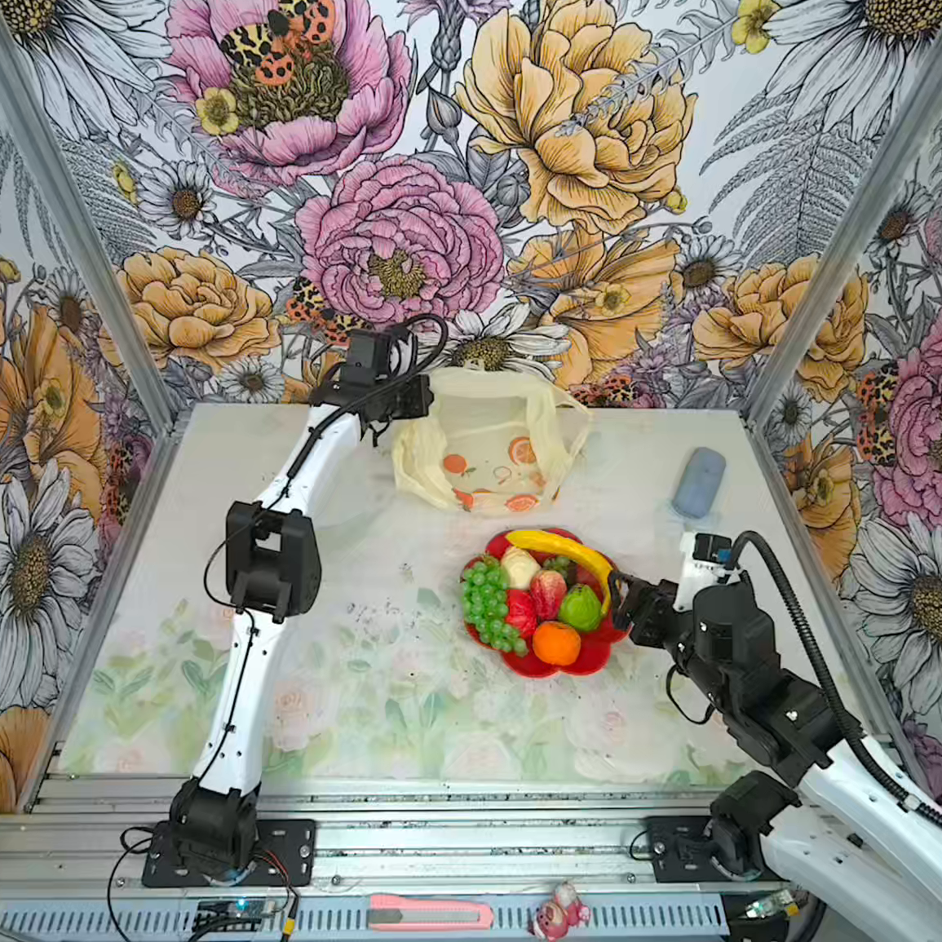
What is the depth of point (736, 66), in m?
0.81
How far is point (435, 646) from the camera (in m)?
0.93
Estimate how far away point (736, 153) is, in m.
0.90
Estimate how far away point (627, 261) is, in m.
1.03
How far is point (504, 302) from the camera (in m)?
1.08
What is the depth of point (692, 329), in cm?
113.0
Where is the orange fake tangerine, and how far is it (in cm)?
(555, 642), 87.1 cm
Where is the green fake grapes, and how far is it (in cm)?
(484, 585), 88.9 cm
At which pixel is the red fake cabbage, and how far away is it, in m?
(521, 613), 0.894 m
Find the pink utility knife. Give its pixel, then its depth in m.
(389, 911), 0.710 m
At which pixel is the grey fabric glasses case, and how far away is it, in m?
(696, 490), 1.111 m
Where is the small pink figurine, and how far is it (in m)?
(563, 912), 0.692 m
